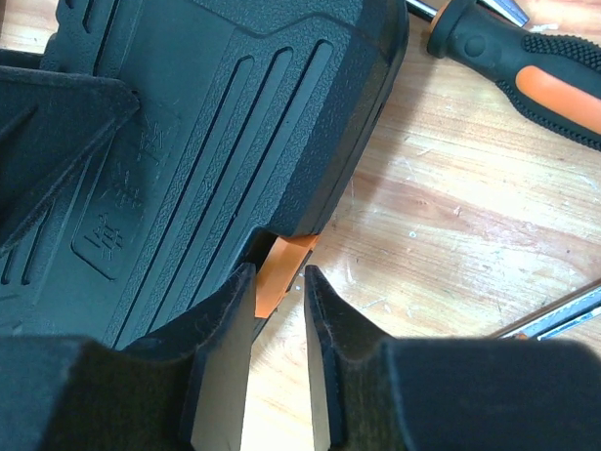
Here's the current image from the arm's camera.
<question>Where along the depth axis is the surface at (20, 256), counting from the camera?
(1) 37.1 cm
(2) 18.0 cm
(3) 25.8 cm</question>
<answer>(2) 18.0 cm</answer>
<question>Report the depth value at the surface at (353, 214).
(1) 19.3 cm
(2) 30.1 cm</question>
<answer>(1) 19.3 cm</answer>
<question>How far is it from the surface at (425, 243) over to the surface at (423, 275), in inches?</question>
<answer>0.6 in</answer>
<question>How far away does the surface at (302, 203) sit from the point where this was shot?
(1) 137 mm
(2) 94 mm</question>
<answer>(1) 137 mm</answer>
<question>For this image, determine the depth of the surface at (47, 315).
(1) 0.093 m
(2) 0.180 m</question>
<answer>(2) 0.180 m</answer>
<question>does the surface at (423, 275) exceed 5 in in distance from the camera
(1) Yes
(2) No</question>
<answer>(1) Yes</answer>
